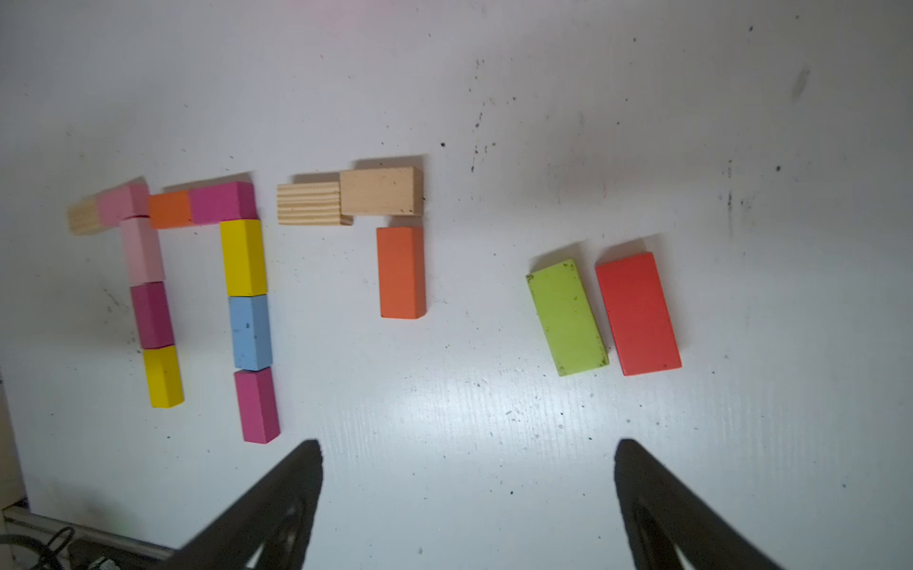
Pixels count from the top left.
**the green block near x=556, y=288, width
Options: 0.4 inches | 1.1 inches | 2.1 inches | 0.6 inches**
1.1 inches

**the orange block near x=401, y=242, width
Options: 2.0 inches | 0.5 inches | 1.3 inches | 0.8 inches**
1.3 inches

**Checking: how far is the plain wooden block near x=378, y=191 from my camera right now?
Options: 5.7 inches | 2.4 inches | 8.7 inches | 3.7 inches**
8.7 inches

**How far is it from the green block near x=556, y=288 over to the orange block near x=401, y=242?
Options: 2.6 inches | 4.2 inches**
4.2 inches

**how long is the green block near x=556, y=288 actually, not in the image
Options: 1.6 inches | 1.1 inches | 2.4 inches**
2.4 inches

**Can you estimate how long the red block near x=629, y=278 is?
Options: 3.4 inches | 1.7 inches | 4.8 inches | 2.4 inches**
2.4 inches

